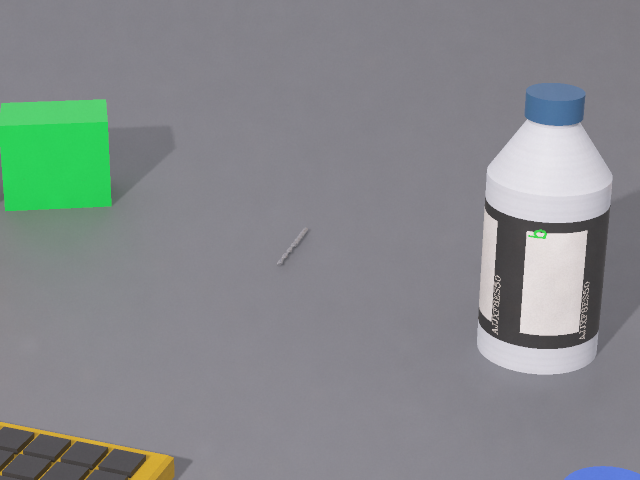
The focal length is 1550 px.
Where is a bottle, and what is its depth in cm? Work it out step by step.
Location: (544, 240)
Edge pixels: (532, 373), (557, 83)
Apparent size = sqrt((557 - 532)**2 + (373 - 83)**2) = 291 px
Actual size ~ 15.2 cm
Depth = focal length * actual size / apparent size = 1550 * 15.2 / 291 = 81.0 cm
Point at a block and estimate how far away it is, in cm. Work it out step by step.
Location: (55, 155)
Edge pixels: (52, 101), (57, 208)
Apparent size = sqrt((57 - 52)**2 + (208 - 101)**2) = 107 px
Actual size ~ 7.2 cm
Depth = focal length * actual size / apparent size = 1550 * 7.2 / 107 = 104.3 cm
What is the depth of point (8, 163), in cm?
99.8
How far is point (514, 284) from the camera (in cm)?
79.9
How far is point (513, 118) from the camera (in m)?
1.193
